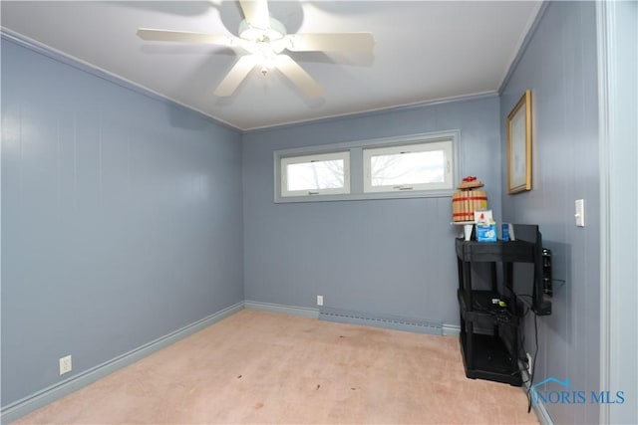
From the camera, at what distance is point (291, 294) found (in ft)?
11.5

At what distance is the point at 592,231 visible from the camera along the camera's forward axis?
110 centimetres

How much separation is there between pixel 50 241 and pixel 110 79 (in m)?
1.34

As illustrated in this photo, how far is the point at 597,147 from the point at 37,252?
306 centimetres

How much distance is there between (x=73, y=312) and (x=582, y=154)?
3159 millimetres

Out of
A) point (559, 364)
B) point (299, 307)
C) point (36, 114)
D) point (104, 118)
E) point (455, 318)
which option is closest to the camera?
point (559, 364)

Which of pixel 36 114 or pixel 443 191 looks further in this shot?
pixel 443 191

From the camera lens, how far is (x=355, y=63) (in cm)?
216

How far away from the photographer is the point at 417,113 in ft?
9.77

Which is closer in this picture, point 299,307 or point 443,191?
point 443,191

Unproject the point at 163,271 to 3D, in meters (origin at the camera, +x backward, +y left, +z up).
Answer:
(-2.68, 1.50, -0.57)

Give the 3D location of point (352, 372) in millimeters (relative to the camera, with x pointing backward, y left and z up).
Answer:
(-2182, -262, -1259)

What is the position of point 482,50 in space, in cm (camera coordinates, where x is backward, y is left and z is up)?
(-202, -119, 118)

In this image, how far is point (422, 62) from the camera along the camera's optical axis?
217 cm

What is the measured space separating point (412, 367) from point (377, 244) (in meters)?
1.26

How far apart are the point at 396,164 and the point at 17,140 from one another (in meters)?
3.08

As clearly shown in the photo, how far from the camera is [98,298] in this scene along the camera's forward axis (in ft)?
7.09

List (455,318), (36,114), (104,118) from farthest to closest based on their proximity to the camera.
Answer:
(455,318) > (104,118) > (36,114)

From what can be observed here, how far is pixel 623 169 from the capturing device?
38.6 inches

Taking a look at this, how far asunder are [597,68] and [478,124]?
1832 mm

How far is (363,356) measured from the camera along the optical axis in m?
2.43

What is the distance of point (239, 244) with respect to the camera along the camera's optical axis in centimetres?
370

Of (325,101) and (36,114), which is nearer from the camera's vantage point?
(36,114)
